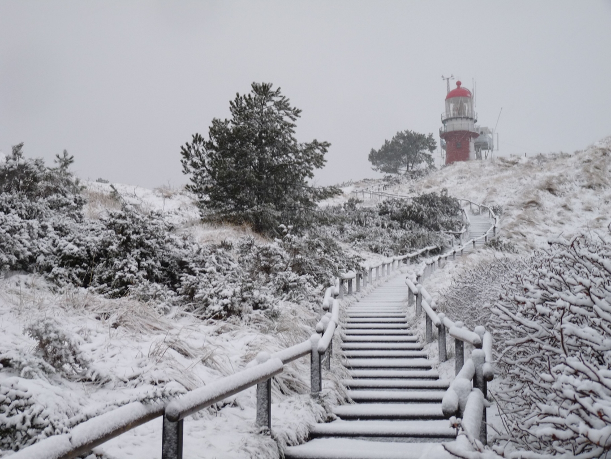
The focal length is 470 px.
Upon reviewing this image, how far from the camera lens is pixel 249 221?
16.6 m

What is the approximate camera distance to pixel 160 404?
2859mm

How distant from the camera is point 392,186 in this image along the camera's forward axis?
168 ft

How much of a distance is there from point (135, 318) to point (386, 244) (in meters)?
19.2

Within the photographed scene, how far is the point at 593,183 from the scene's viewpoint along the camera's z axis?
35219 mm

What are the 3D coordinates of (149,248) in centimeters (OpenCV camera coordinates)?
(-282, 34, 845)

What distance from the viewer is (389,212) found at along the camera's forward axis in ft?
101

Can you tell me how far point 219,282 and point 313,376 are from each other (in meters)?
2.68

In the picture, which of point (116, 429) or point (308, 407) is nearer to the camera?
point (116, 429)

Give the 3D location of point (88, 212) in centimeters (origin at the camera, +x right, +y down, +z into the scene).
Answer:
(-621, -48, 1340)

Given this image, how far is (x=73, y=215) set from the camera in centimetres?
1012

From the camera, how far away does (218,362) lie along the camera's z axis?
564 cm

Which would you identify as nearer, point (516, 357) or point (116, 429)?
point (116, 429)

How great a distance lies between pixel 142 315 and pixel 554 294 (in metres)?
4.87

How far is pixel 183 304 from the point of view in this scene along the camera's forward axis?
7.73 metres

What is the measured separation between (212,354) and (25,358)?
2092 mm

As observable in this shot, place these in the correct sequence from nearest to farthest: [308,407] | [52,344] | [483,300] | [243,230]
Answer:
[52,344]
[308,407]
[483,300]
[243,230]

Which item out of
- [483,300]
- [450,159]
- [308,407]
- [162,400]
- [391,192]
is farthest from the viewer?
[450,159]

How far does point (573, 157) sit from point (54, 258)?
47.8 m

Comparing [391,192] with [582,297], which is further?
[391,192]

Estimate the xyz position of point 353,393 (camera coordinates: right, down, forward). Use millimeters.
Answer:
(716, 2424, 6922)

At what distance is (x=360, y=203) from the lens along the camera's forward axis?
36.4 m

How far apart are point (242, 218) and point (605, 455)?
14.8 meters
